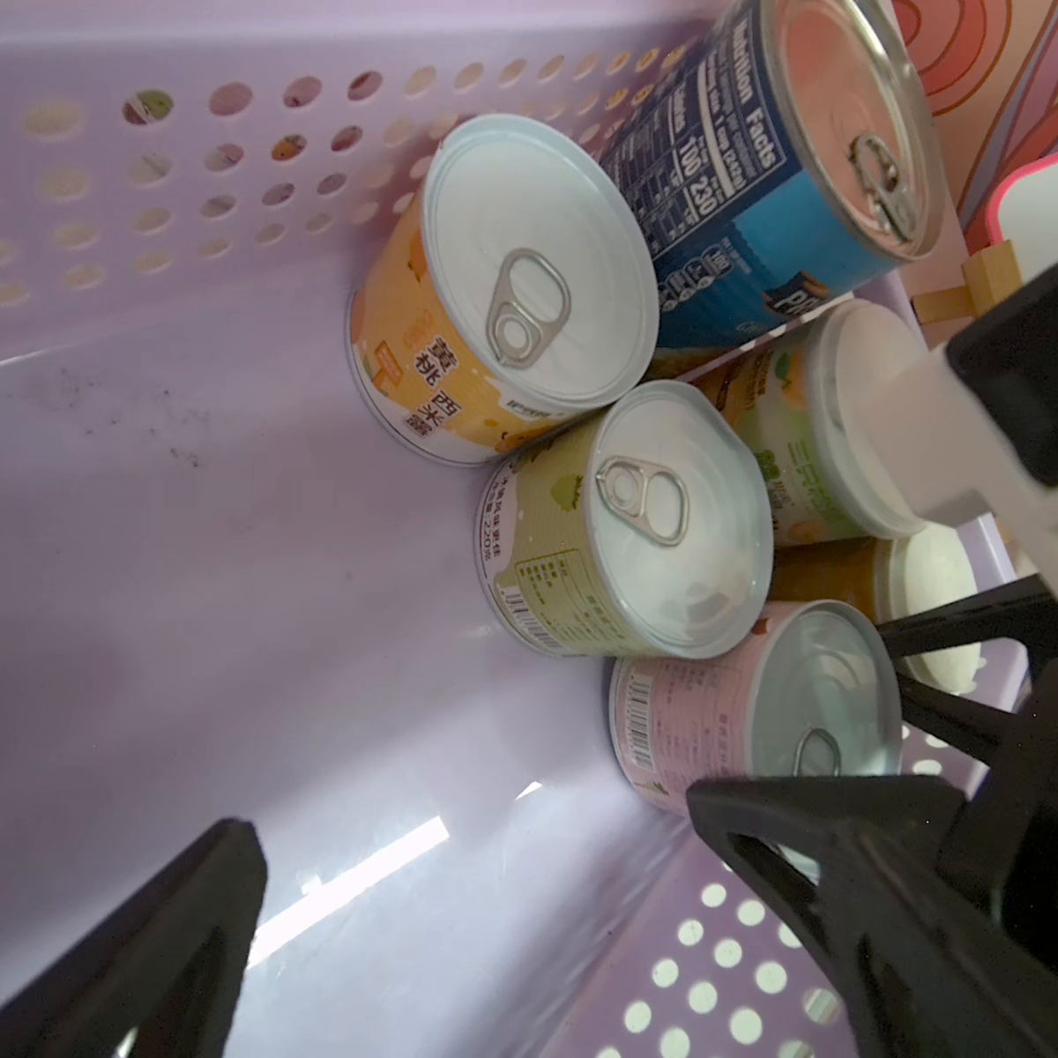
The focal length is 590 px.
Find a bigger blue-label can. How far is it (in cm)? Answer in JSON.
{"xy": [774, 163], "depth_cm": 14.6}
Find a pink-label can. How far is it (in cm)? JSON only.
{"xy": [792, 707], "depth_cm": 17.3}
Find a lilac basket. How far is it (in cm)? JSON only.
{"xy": [86, 600], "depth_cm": 14.0}
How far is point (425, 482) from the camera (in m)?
0.193
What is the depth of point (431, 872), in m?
0.174
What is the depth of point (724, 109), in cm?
15.0
